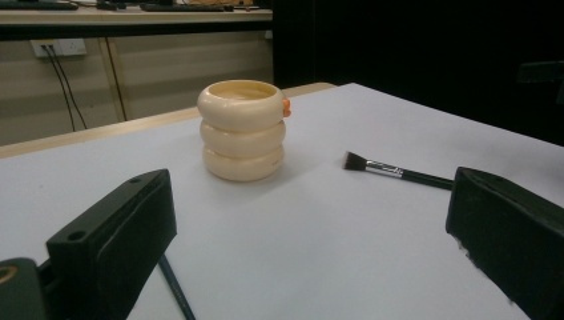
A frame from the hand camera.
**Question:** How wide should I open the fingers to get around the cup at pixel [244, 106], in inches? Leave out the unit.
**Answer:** 3.8

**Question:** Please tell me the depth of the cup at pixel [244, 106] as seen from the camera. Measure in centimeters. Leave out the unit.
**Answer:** 29.7

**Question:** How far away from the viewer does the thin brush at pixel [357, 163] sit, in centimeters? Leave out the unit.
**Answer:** 37.5

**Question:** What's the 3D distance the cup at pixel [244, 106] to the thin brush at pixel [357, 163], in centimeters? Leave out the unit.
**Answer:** 16.8

